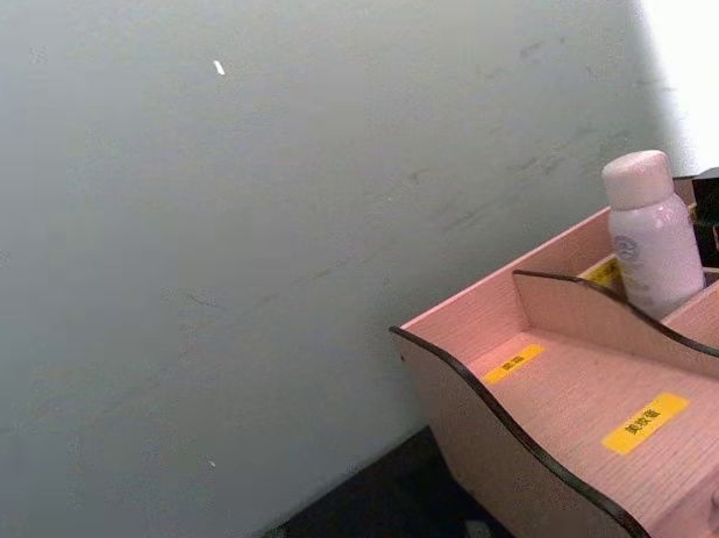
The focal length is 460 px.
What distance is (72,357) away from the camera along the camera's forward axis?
0.345 metres

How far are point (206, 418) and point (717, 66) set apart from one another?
0.637 meters

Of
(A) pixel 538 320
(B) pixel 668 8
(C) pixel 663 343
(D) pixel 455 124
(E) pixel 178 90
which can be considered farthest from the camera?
(B) pixel 668 8

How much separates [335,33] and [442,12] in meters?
0.098

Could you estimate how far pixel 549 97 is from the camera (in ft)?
1.418

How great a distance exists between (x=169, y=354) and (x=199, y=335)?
0.091ft

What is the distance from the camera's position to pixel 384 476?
419 mm

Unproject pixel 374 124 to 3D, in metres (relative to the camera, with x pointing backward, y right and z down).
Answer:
(-0.383, 0.012, -0.121)

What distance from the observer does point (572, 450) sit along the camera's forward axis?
26.3 centimetres

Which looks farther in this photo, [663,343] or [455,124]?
[455,124]

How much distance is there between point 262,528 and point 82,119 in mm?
375

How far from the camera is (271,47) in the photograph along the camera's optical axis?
34.5 centimetres

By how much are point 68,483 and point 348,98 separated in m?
0.379

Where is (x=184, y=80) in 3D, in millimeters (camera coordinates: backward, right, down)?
(-331, -127, -137)

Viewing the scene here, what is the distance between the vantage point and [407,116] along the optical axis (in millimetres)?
391

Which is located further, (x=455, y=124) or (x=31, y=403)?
(x=455, y=124)

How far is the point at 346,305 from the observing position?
0.408 metres

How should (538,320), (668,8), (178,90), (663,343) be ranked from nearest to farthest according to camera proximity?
(663,343) < (178,90) < (538,320) < (668,8)

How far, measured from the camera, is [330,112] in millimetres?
369

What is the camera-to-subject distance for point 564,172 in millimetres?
454

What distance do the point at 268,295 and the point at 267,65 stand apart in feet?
0.595

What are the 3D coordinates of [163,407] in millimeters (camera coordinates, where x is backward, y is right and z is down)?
(-375, -159, 112)
